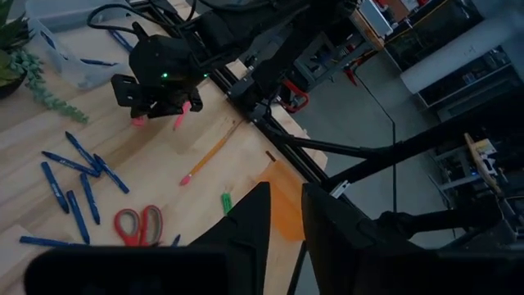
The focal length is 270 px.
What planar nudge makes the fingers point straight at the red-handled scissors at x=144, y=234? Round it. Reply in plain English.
Just 22 cm to the left and 24 cm down.

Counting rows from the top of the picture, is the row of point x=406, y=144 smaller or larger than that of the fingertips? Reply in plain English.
The row number is smaller for point x=406, y=144.

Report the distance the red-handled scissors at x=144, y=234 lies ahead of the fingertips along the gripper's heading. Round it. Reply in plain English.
About 28 cm along the axis.

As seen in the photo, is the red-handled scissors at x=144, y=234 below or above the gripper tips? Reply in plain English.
In the photo, the red-handled scissors at x=144, y=234 is below the gripper tips.

